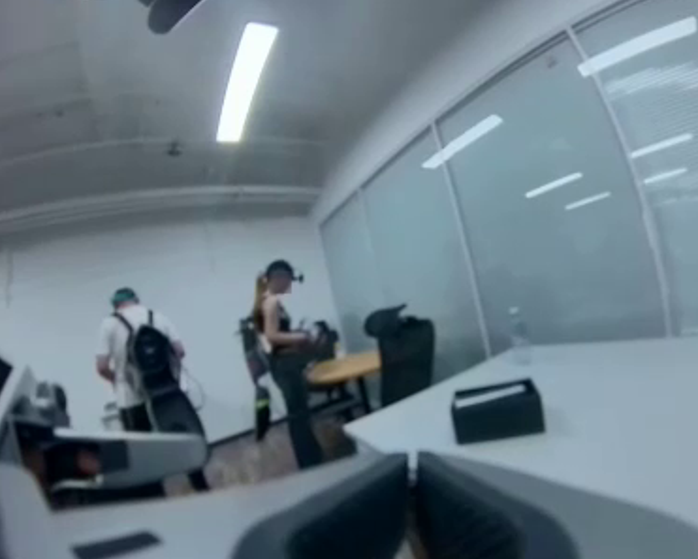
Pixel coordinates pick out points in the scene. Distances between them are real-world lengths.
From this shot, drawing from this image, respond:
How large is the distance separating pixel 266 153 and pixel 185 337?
7.932 feet

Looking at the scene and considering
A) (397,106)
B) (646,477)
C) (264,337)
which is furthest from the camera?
(397,106)

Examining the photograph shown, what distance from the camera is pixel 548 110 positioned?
1.213 m

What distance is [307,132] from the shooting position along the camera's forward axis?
11.134 feet

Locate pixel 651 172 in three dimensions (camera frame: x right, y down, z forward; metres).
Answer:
(1.298, -0.545, 0.800)

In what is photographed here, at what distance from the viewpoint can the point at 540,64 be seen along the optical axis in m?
1.204

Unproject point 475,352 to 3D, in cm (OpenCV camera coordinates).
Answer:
(87.2, 50.9, 180.1)

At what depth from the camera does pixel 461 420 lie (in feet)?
1.738

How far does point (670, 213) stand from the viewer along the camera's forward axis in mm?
743

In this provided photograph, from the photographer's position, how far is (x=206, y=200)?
3269 millimetres

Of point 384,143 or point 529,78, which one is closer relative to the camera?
point 529,78

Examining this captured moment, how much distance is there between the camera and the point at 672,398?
0.328m

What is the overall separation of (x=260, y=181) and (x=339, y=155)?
121.3 cm

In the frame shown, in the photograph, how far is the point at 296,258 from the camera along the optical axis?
387.2 cm

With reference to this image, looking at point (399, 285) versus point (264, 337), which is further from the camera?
point (399, 285)

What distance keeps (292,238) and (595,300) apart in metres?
3.535

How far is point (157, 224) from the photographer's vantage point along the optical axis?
11.107 feet

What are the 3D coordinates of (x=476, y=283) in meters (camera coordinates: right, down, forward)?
(0.842, 0.012, 1.757)

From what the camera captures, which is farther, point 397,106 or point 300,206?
point 300,206

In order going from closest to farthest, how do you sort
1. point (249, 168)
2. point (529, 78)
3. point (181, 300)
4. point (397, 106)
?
point (529, 78), point (397, 106), point (181, 300), point (249, 168)

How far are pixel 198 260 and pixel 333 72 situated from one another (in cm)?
256.2

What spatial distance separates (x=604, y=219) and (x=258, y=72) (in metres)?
2.359

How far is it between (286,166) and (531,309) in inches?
143.34
